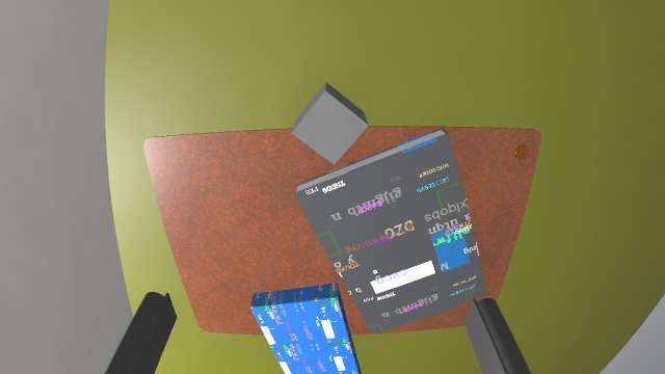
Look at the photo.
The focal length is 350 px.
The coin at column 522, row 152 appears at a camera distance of 34.9 cm.
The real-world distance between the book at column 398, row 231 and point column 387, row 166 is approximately 7.8 cm.
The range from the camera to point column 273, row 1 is 28.5 cm.
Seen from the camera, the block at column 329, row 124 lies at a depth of 28.9 cm.
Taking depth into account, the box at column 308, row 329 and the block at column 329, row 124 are 28.3 cm apart.
